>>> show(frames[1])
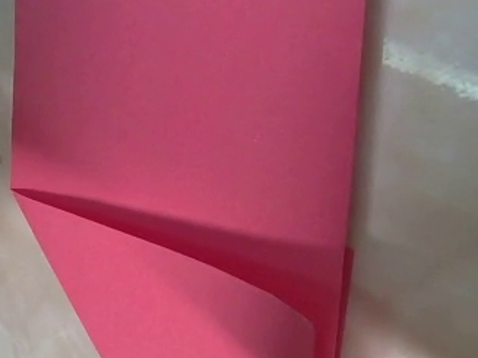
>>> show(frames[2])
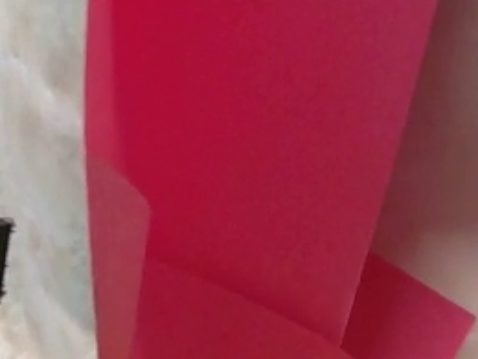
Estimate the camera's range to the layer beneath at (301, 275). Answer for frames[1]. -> Roughly 12.2 cm
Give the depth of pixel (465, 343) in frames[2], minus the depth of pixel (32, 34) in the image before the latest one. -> -5.2 cm
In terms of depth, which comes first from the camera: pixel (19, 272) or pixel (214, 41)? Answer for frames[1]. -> Pixel (214, 41)
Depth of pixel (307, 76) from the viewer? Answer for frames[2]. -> Roughly 12.0 cm
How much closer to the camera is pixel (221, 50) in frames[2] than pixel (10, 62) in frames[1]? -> 5.2 cm
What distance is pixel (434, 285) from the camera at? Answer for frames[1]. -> Roughly 10.8 cm
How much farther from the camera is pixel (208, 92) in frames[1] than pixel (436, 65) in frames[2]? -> 2.5 cm
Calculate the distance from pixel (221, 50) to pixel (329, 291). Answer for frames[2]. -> Roughly 4.5 cm
